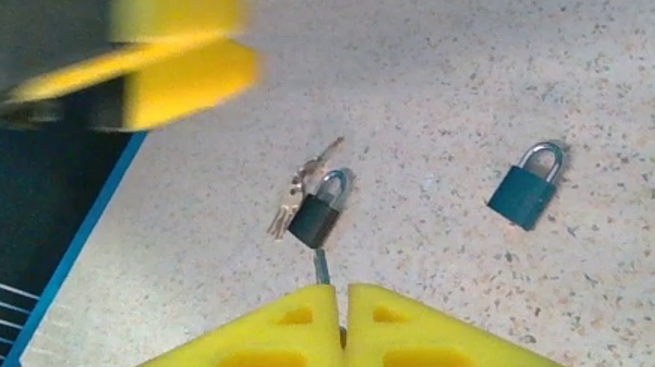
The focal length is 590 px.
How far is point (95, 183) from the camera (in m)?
0.737
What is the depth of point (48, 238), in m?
0.705
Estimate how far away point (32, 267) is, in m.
0.695
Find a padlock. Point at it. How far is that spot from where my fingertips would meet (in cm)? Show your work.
Where the fingertips would meet: pixel (345, 316), depth ≈ 9.3 cm
Padlock: pixel (522, 196), depth ≈ 27.0 cm
Ahead = object depth − fingertip depth = 27.0 − 9.3 = 17.7 cm
Right of the fingertips ≈ 8.4 cm
Down from the fingertips ≈ 1.1 cm
Straight-line distance = √(ahead² + right² + down²) = √(17.7² + 8.4² + 1.1²) = 19.6 cm
